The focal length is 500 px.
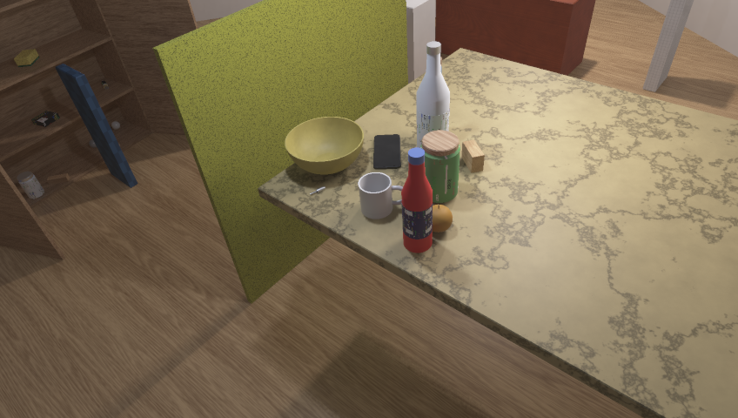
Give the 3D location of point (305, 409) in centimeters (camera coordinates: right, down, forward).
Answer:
(-18.6, 58.5, 147.0)

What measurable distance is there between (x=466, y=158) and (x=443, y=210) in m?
0.238

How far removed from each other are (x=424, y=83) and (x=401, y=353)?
870 millimetres

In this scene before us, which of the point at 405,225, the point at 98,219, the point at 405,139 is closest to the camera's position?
the point at 405,225

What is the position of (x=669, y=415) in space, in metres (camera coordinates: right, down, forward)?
(0.449, 0.309, 0.753)

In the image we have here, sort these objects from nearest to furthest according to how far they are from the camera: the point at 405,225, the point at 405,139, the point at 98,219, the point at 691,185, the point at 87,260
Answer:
the point at 405,225 < the point at 691,185 < the point at 405,139 < the point at 87,260 < the point at 98,219

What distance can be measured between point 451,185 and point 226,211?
0.729 meters

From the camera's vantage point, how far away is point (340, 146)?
131.5cm

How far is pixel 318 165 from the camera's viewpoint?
117.2 centimetres

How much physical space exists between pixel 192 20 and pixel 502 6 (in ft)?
5.182

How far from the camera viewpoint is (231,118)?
138.8 cm

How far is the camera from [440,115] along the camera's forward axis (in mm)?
1141

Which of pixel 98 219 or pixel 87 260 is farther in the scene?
pixel 98 219

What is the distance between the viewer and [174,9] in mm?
2149

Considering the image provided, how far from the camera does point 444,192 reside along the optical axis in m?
1.115

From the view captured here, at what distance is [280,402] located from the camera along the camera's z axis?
149.1cm

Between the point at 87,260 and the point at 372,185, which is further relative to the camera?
the point at 87,260

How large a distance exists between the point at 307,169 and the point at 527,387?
90.7 cm

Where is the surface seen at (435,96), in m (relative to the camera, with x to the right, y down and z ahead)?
(0.147, -0.248, 1.111)

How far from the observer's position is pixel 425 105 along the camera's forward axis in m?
1.129

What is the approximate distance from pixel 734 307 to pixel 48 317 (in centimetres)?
201.5

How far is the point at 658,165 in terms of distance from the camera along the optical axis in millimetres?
1186
